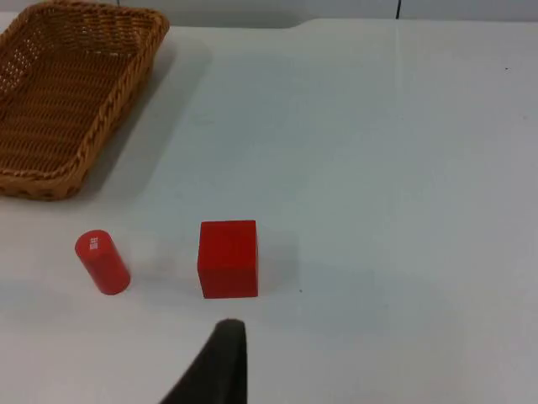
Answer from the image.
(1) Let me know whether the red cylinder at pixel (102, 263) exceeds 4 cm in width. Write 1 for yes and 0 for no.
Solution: 0
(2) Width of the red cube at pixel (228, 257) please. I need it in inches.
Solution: It measures about 1.9 in.
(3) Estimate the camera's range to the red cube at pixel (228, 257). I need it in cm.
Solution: Estimated at 40.6 cm.
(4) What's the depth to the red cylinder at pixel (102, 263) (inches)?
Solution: Depth: 16.2 in.
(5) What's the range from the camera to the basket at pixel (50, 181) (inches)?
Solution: The depth is 19.0 in.
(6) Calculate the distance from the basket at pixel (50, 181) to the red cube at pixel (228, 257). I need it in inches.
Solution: roughly 7.8 in
